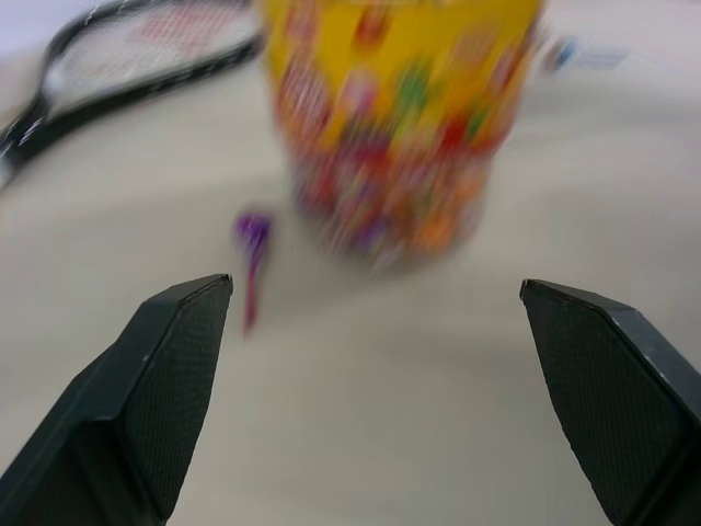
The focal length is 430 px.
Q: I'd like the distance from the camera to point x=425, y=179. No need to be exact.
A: 22 cm.
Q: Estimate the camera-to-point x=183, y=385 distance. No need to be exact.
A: 7 cm.
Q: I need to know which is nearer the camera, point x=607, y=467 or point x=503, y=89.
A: Point x=607, y=467.
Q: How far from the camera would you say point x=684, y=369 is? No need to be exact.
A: 6 cm.
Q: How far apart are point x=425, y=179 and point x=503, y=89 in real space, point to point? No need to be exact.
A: 6 cm.
